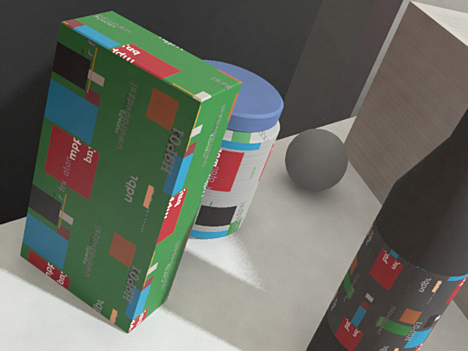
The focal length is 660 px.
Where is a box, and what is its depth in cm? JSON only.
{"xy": [123, 164], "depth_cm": 35.8}
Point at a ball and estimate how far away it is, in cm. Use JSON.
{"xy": [316, 159], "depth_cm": 57.6}
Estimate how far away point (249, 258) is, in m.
0.50
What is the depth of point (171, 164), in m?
0.34
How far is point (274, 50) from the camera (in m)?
1.22
